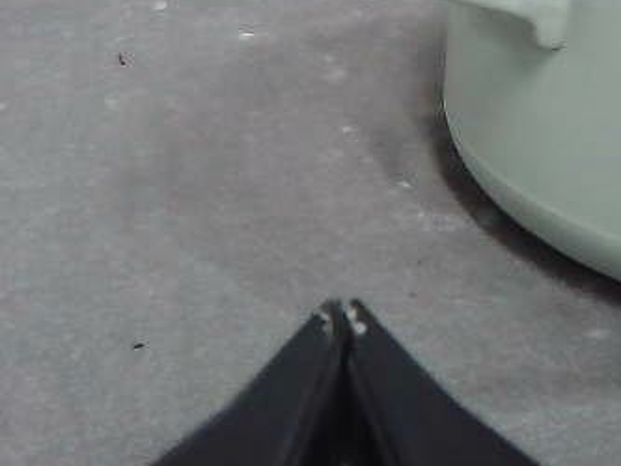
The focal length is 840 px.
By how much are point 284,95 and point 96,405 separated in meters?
0.22

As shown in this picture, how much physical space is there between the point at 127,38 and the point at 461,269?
0.953ft

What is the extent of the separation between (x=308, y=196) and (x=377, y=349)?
0.26 m

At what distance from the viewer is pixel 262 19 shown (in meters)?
0.53

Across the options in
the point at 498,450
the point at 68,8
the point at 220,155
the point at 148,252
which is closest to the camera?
the point at 498,450

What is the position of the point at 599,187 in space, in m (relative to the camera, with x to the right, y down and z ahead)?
(0.095, -0.015, 0.275)

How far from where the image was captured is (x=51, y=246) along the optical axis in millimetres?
351

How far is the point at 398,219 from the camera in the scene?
1.168 ft

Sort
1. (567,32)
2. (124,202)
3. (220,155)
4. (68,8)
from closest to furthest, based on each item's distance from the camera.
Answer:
(567,32) → (124,202) → (220,155) → (68,8)

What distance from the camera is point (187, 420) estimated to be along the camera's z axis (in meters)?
0.28

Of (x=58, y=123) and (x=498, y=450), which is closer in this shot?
(x=498, y=450)

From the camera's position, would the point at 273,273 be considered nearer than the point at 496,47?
No

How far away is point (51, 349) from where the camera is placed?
304 millimetres

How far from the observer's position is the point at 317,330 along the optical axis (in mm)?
118

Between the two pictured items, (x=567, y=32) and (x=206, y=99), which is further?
(x=206, y=99)

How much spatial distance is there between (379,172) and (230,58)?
0.15 metres

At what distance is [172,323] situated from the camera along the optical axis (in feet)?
1.02

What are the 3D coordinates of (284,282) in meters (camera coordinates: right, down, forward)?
(-0.010, 0.019, 0.327)

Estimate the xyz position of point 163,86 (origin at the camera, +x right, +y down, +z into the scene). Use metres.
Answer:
(-0.081, -0.081, 0.463)

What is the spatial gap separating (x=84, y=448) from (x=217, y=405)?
4.2 cm

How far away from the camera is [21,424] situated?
27.9cm

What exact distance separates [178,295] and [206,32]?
9.71 inches

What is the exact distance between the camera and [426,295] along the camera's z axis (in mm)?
317
